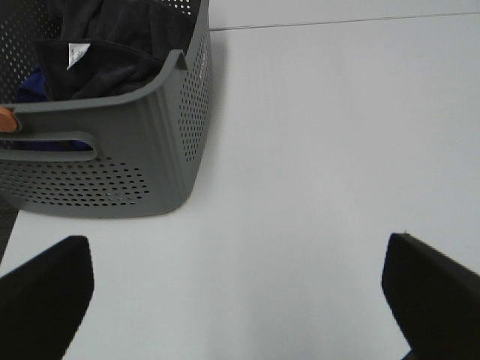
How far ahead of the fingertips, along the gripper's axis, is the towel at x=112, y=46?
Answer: 0.374 m
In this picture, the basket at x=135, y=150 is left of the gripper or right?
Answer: left
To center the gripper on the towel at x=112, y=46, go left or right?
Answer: left
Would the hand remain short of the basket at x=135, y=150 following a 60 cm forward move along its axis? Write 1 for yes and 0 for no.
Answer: 0
